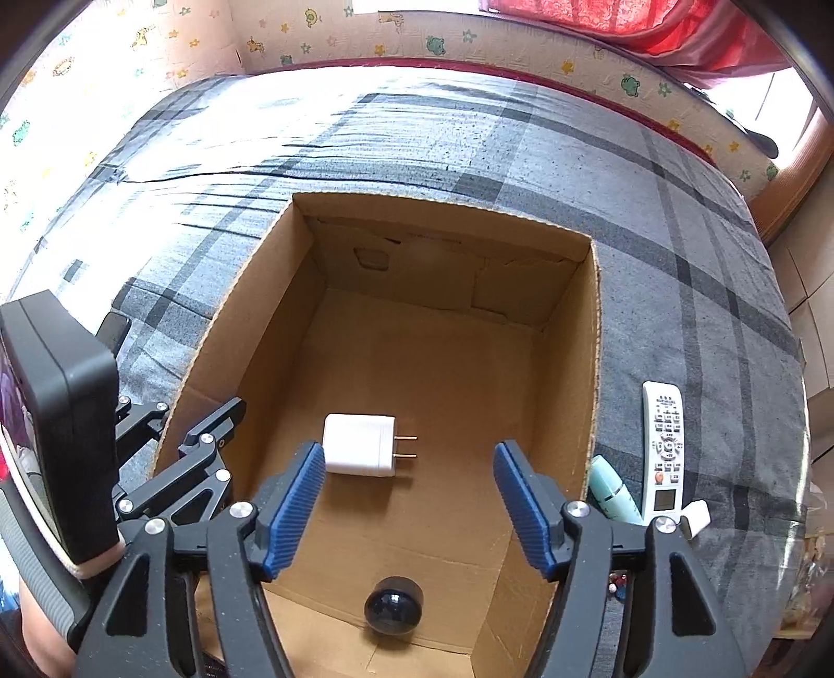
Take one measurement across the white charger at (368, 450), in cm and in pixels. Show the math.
Real size ≈ 4.3 cm
Endpoints: (367, 476), (370, 415)
Apparent size = √((370 − 367)² + (476 − 415)²) = 61 px
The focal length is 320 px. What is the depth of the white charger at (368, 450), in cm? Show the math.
Distance from the camera = focal length × real size ÷ apparent size = 320 × 4.3 ÷ 61 = 22.6 cm
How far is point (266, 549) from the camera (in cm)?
6.4
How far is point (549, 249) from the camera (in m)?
0.19
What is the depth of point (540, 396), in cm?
23.6
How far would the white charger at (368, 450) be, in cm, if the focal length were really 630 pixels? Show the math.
Distance from the camera = focal length × real size ÷ apparent size = 630 × 4.3 ÷ 61 = 44.4 cm
